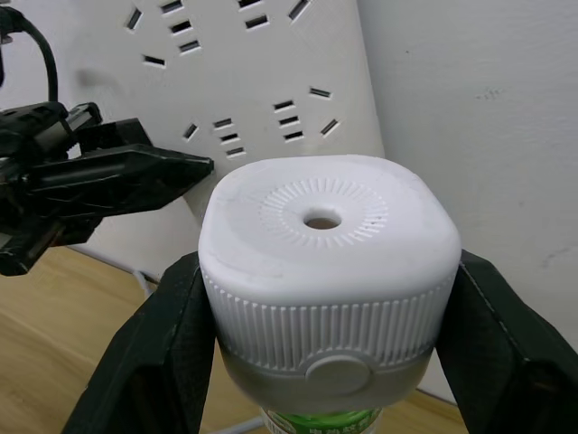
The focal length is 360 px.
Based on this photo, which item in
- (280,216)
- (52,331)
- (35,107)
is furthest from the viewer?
(52,331)

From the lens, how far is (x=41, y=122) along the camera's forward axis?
5.84 inches

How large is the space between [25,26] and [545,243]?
0.296 m

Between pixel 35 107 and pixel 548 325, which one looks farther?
pixel 35 107

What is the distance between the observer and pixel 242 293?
0.065 m

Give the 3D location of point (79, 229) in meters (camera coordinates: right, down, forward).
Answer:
(-0.089, 0.005, 0.149)

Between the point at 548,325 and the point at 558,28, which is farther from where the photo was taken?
the point at 558,28

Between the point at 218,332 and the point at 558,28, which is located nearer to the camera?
the point at 218,332

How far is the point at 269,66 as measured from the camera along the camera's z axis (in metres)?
0.123

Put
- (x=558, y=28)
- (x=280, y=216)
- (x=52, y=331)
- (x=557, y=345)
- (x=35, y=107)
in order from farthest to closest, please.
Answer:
(x=52, y=331) > (x=35, y=107) > (x=558, y=28) > (x=280, y=216) > (x=557, y=345)

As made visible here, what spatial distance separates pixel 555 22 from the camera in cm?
12.1

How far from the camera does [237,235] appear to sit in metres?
0.074

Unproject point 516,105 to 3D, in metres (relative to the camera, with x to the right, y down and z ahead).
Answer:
(0.091, -0.045, 0.141)

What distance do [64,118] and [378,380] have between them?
172 mm

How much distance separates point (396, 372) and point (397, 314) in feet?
0.059

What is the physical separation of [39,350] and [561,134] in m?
0.459

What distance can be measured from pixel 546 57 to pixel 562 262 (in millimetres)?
100

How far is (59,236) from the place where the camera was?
0.147 m

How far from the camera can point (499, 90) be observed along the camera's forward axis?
0.140 metres

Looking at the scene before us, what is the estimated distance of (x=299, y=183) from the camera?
0.095m

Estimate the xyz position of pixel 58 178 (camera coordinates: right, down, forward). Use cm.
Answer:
(-8.7, -1.5, 13.2)

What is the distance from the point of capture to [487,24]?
131 mm

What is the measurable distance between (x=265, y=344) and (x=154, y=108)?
10.5 cm
